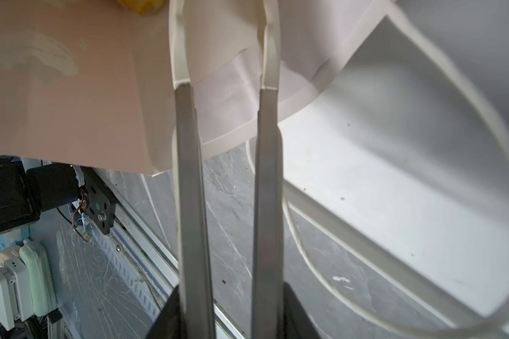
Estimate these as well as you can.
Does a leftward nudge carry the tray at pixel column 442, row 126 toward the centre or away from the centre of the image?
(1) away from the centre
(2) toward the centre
2
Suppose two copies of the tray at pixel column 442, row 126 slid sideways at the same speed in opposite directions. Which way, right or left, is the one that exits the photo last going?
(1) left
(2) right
1
